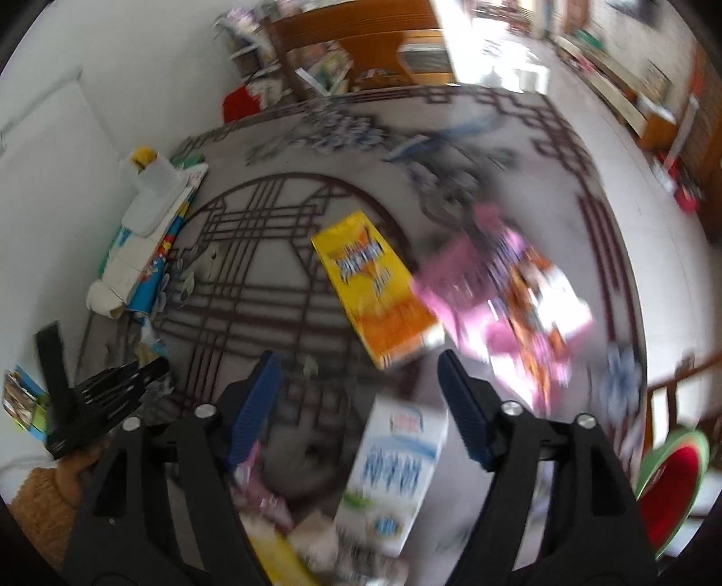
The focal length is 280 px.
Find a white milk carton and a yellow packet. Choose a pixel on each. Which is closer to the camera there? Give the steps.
White milk carton: pixel (404, 436), depth: about 15.8 cm
Yellow packet: pixel (369, 279), depth: about 22.0 cm
Depths: 15.8 < 22.0
Closer to the camera: white milk carton
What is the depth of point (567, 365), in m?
0.150
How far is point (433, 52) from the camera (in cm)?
127.7
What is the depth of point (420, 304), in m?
0.198
